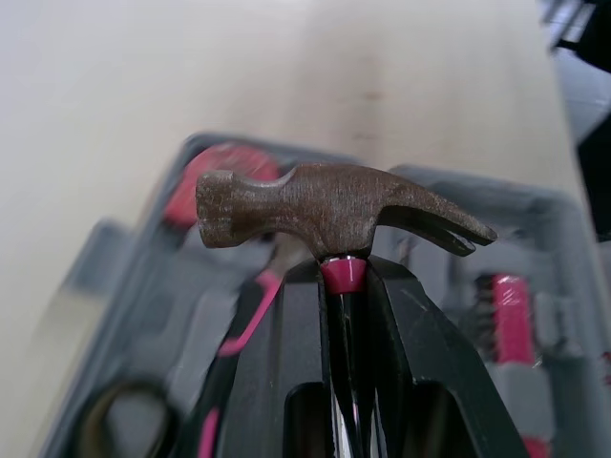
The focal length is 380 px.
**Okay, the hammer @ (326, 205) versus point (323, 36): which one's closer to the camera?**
The hammer @ (326, 205).

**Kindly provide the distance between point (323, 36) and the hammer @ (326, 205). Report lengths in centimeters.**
27.7 cm.

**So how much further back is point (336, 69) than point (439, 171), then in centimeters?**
6.9 cm.

